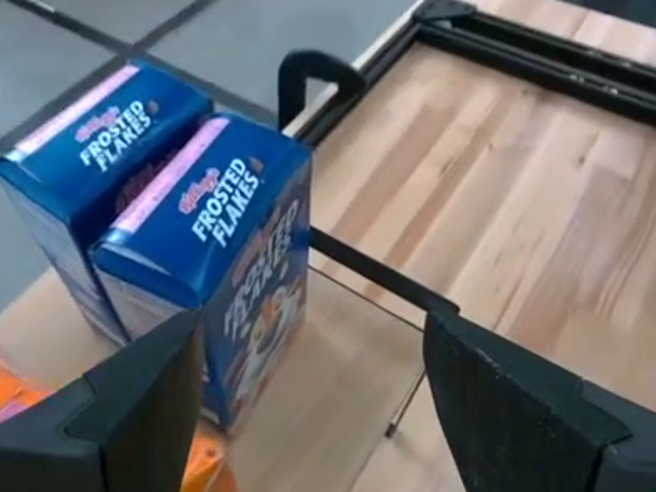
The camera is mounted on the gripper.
The nearer to the camera, of the spot at pixel 577,143 and the spot at pixel 54,351, is the spot at pixel 54,351.
The nearer to the camera, of the spot at pixel 287,71 and the spot at pixel 86,24, is the spot at pixel 287,71.
The nearer to the camera, of the spot at pixel 435,39 and the spot at pixel 227,27, is the spot at pixel 435,39.
Measured from the camera, the spot at pixel 552,49 is 66.0 cm away.
A string stretched from the spot at pixel 287,71 to the spot at pixel 435,39 would measure 19.6 cm.
